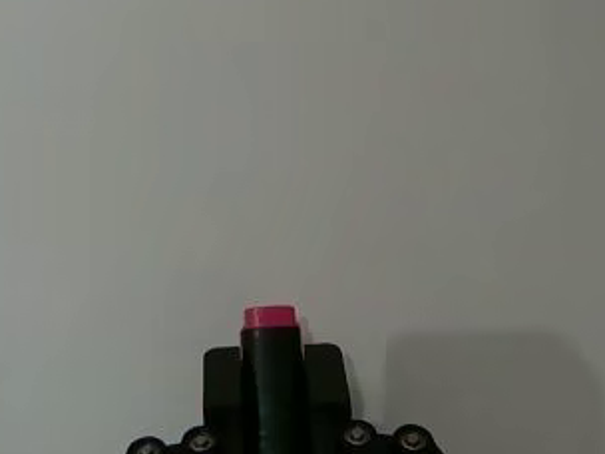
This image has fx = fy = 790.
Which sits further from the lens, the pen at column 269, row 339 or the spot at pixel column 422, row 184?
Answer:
The spot at pixel column 422, row 184
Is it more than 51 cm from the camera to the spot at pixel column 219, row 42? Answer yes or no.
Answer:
No
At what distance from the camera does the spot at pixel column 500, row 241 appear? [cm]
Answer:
Approximately 22.2 cm
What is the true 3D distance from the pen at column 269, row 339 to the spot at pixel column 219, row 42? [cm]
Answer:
Approximately 11.3 cm
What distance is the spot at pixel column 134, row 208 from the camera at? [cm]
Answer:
Approximately 21.9 cm
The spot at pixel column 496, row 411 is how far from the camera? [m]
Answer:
Approximately 0.209 m
